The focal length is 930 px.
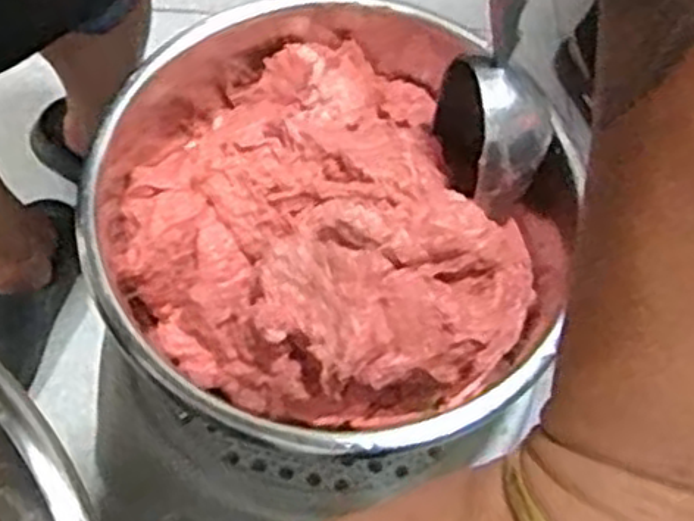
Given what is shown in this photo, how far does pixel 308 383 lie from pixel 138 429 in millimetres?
124

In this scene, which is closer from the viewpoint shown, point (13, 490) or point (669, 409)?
point (669, 409)

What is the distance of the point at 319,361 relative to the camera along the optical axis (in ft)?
1.57

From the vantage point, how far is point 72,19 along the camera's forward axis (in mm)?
570

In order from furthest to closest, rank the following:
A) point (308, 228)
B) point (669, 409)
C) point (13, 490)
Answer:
point (13, 490)
point (308, 228)
point (669, 409)

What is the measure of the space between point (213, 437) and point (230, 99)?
206mm

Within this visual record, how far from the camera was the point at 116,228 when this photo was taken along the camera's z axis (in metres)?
0.52

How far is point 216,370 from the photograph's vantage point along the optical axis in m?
0.52

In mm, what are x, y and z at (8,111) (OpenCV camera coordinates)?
(-401, -177, 1097)

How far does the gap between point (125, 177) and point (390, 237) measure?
6.24 inches

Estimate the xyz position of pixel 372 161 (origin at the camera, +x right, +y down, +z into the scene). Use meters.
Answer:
(0.014, -0.055, 0.513)

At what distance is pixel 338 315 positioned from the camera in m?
0.47

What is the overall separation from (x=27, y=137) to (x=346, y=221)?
75.3cm

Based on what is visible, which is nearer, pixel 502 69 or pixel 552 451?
pixel 552 451

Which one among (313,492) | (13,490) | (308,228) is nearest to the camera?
(308,228)

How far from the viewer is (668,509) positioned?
0.15 m

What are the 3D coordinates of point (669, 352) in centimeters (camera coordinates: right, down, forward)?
(5.2, 1.5, 14.8)

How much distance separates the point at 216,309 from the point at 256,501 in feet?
0.38

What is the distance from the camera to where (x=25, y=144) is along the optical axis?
1.11 m

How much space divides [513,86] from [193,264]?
7.85 inches

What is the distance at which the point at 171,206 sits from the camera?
51.3 centimetres

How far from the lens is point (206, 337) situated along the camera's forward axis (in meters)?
0.52

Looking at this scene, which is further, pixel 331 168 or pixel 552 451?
pixel 331 168
